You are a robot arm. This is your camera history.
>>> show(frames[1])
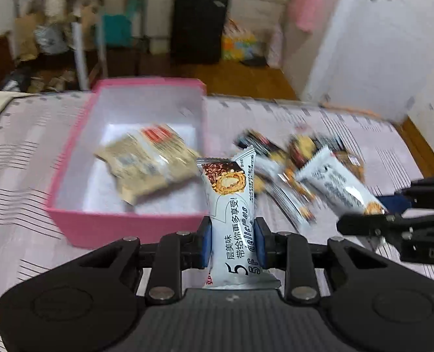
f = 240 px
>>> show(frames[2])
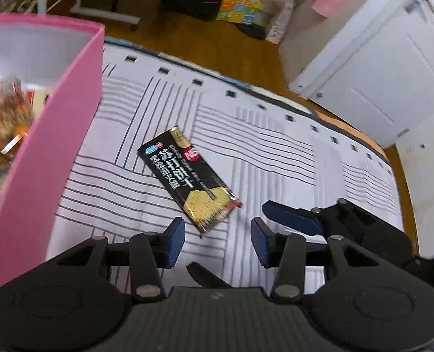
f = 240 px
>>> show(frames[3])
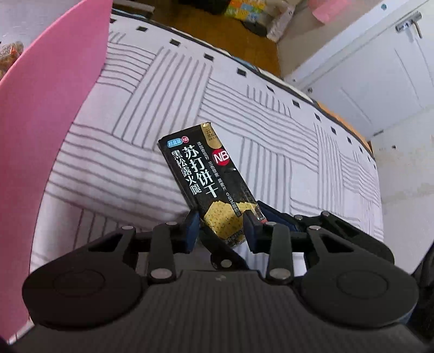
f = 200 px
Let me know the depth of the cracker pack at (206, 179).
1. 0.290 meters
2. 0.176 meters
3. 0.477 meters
2.
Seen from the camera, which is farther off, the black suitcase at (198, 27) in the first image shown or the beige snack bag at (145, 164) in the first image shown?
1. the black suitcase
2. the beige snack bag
1.
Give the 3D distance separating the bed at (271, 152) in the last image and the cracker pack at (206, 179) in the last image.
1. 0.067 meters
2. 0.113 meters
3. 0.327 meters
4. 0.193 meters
2.
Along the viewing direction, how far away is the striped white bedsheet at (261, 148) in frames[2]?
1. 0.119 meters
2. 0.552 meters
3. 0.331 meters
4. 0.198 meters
3.
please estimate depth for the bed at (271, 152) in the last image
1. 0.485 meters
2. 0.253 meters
2.
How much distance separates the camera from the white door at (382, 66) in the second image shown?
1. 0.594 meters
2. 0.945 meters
2.
